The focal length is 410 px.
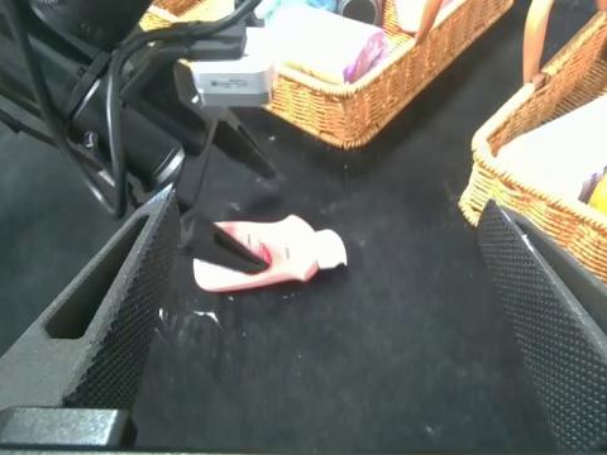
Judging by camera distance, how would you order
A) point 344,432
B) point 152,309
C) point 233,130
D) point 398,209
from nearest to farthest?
point 152,309
point 344,432
point 233,130
point 398,209

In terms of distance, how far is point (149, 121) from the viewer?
24.5 centimetres

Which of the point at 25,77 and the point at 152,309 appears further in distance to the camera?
the point at 25,77

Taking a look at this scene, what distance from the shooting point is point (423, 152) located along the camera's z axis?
372 mm

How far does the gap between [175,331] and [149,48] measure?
203 mm

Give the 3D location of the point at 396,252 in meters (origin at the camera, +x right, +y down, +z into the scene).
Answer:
(0.072, 0.019, 0.321)

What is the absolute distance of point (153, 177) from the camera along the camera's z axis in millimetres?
258

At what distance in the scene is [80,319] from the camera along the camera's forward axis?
87mm

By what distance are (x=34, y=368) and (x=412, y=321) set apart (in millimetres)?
252

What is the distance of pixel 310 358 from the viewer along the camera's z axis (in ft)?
0.940

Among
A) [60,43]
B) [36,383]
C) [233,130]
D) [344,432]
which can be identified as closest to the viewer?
[36,383]

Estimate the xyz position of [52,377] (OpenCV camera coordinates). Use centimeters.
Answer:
(-4.4, 2.6, 7.1)

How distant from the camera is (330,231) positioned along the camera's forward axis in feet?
1.047

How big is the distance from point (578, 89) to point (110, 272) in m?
0.423

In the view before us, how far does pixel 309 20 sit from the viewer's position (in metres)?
0.410

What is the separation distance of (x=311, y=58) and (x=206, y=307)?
253mm

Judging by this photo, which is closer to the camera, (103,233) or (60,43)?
(60,43)

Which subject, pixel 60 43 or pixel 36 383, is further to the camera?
pixel 60 43

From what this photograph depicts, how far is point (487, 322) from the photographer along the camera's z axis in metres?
0.277

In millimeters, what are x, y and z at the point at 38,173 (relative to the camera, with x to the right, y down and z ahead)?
(-298, -60, 455)

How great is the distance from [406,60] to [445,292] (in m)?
0.209

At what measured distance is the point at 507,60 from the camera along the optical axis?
419mm

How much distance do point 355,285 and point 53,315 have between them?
0.247 m
